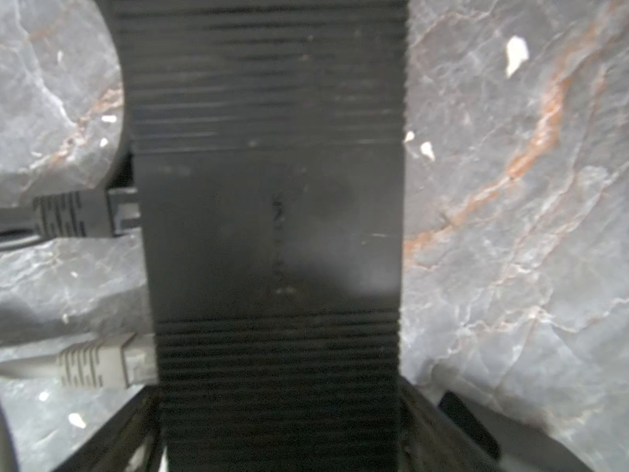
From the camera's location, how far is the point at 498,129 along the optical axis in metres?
0.097

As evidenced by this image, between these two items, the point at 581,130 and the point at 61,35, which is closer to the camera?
the point at 61,35

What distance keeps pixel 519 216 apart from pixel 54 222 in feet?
0.482

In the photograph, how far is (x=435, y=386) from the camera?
0.107 m

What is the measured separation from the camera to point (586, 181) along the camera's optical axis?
10.3 cm

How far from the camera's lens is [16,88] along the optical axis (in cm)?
7.3

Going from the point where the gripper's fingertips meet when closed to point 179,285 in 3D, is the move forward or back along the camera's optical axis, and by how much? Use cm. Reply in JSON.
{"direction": "back", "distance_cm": 3.0}

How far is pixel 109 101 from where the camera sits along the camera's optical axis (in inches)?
3.04

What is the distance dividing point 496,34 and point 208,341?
0.123 metres

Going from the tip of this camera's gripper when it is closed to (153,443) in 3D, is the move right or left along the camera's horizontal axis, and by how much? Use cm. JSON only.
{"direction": "left", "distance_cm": 3.5}

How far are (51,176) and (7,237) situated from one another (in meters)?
0.022

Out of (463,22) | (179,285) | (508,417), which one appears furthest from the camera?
(508,417)

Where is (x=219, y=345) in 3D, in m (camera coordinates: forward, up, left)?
(0.067, -0.027, 0.025)

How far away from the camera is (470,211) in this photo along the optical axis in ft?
0.326

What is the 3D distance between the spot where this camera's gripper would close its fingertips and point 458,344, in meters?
0.068

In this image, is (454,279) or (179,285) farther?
(454,279)

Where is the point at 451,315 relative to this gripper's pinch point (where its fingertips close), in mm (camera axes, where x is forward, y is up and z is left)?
(10, 23, -62)

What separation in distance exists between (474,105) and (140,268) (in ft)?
0.404

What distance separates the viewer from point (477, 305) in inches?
4.11

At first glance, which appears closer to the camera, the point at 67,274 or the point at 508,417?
the point at 67,274

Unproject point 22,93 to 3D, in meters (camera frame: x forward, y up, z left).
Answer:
(0.073, 0.043, 0.093)

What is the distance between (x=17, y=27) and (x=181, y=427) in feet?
0.403

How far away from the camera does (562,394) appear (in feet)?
0.377

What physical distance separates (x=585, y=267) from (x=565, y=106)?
0.176 ft

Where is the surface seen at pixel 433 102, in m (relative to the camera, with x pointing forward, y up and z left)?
(0.092, 0.041, -0.038)

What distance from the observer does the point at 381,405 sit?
7.5 centimetres

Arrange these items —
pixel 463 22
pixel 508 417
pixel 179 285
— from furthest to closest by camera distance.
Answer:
pixel 508 417 → pixel 463 22 → pixel 179 285
